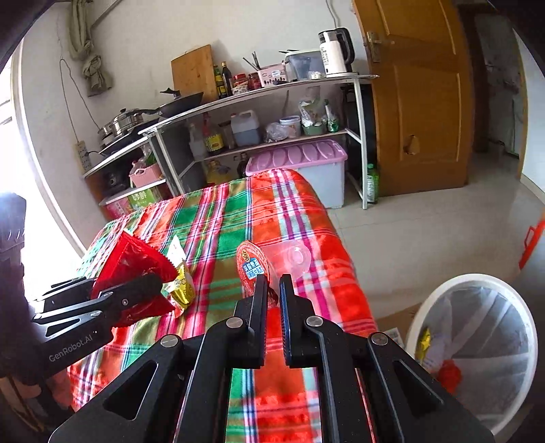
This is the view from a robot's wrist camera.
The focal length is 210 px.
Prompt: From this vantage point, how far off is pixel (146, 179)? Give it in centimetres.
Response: Maybe 101.3 cm.

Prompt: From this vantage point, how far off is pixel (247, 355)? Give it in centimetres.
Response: Maybe 6.3 cm.

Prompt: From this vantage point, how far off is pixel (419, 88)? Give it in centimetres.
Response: Maybe 71.6 cm.

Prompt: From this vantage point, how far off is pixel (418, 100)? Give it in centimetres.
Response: Maybe 76.2 cm.

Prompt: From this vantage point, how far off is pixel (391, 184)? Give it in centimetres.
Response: Maybe 109.1 cm.

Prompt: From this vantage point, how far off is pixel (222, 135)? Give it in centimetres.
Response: Maybe 118.4 cm.

